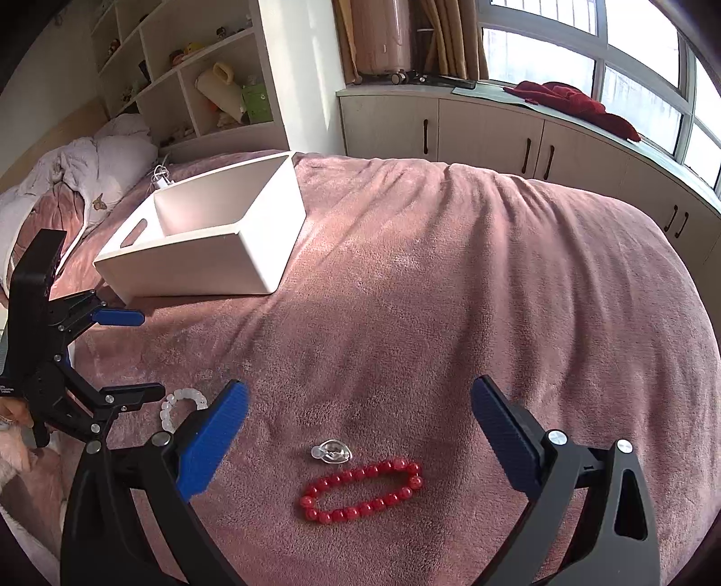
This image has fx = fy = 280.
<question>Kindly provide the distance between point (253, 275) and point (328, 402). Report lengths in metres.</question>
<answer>0.151 metres</answer>
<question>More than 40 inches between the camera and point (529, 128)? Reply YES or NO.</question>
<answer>NO</answer>
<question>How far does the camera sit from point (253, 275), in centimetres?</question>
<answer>27.1 centimetres</answer>
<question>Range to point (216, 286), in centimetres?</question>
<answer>28.8 centimetres</answer>
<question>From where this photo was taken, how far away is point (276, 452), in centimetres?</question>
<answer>18.1 centimetres</answer>
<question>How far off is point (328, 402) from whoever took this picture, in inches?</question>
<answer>7.9 inches</answer>
